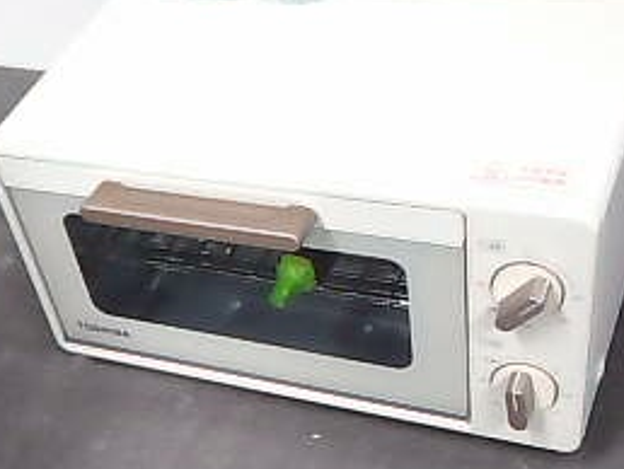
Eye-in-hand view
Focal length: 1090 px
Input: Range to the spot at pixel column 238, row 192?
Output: about 0.604 meters
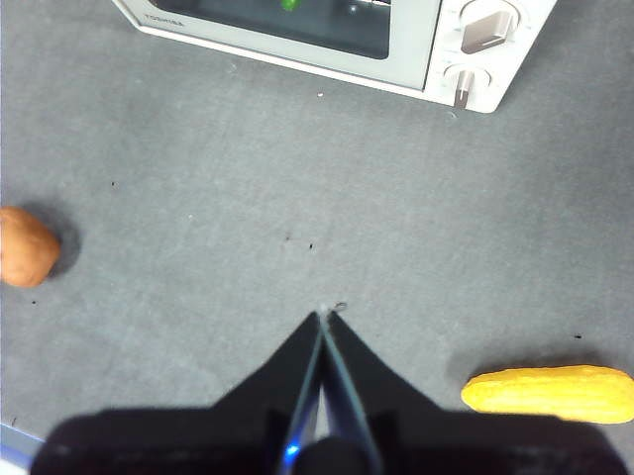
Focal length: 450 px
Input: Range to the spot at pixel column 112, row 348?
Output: about 0.436 meters
